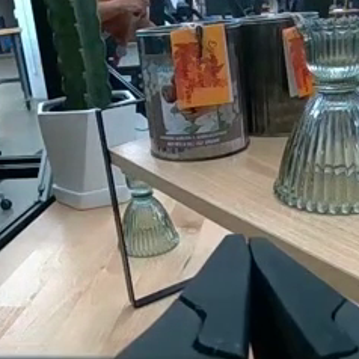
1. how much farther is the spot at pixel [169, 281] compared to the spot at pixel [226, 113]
Around 147 millimeters
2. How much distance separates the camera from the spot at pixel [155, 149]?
Around 353 millimeters
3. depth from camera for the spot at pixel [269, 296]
Around 82 millimeters
